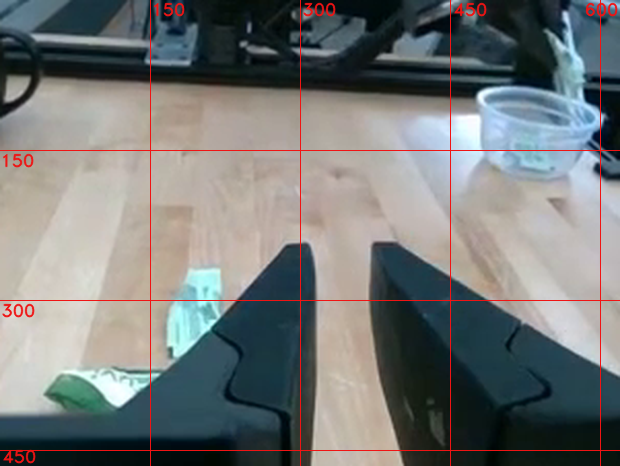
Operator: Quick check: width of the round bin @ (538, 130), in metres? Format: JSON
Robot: {"value_m": 0.093}
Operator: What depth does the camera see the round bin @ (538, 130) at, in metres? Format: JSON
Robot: {"value_m": 0.565}
